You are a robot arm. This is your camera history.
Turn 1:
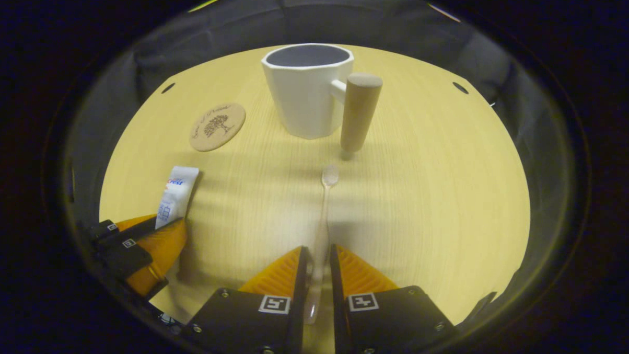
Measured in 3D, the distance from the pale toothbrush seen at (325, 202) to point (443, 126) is 24.5 centimetres.
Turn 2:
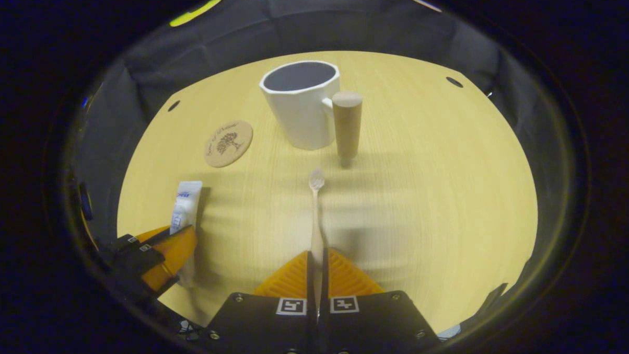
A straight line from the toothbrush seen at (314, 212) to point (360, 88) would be 27.3 centimetres long.
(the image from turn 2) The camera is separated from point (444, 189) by 17.6 centimetres.
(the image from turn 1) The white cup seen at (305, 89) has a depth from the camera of 12.5 centimetres.
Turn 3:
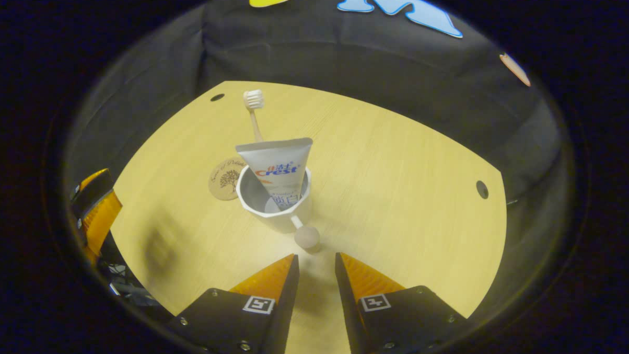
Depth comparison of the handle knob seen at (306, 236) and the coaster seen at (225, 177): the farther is the coaster.
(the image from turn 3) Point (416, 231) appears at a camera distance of 22.9 centimetres.
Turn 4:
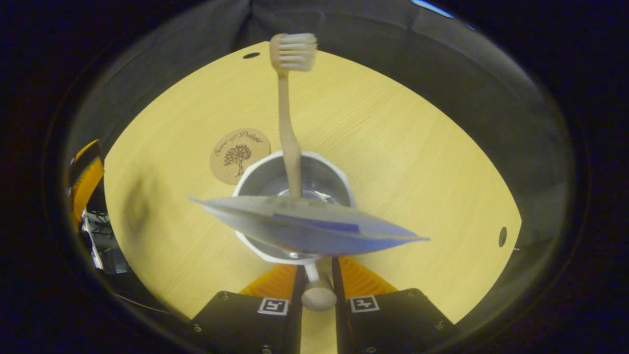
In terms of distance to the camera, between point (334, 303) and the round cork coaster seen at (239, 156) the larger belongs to the round cork coaster seen at (239, 156).
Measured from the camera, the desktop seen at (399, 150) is 24.1 centimetres away.
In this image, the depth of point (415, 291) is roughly 5.9 centimetres.
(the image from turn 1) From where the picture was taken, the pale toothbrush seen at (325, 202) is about 16.8 centimetres away.
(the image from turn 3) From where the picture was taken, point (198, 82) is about 66.1 centimetres away.
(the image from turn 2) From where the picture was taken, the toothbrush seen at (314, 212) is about 18.5 centimetres away.
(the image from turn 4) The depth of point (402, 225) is 19.5 centimetres.
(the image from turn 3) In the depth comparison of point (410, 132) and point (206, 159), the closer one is point (206, 159).
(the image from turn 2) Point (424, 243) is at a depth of 15.4 centimetres.
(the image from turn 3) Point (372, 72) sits 40.8 centimetres from the camera.
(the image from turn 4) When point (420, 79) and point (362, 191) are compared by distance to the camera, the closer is point (362, 191).
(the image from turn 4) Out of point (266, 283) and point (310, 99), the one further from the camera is point (310, 99).
